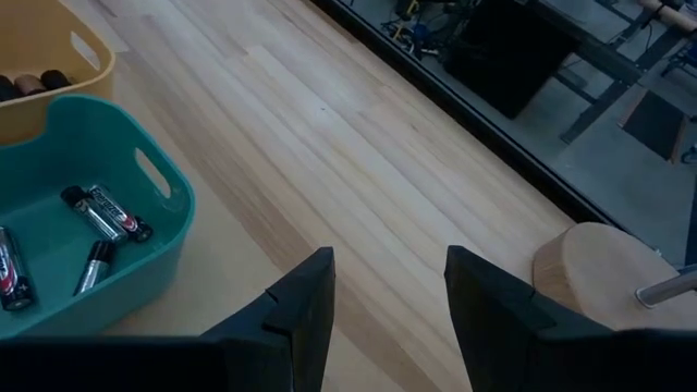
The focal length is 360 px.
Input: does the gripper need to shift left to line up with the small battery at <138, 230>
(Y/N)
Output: Y
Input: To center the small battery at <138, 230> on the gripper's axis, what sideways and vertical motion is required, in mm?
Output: It's 129mm left and 30mm down in the gripper's frame.
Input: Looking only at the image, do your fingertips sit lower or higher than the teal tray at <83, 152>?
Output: The fingertips are lower in the image.
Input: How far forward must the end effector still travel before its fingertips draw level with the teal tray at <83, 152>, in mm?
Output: 94mm ahead.
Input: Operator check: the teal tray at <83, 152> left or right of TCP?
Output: The teal tray at <83, 152>? left.
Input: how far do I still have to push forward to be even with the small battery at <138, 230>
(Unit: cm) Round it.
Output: Roughly 8cm ahead of the tips.
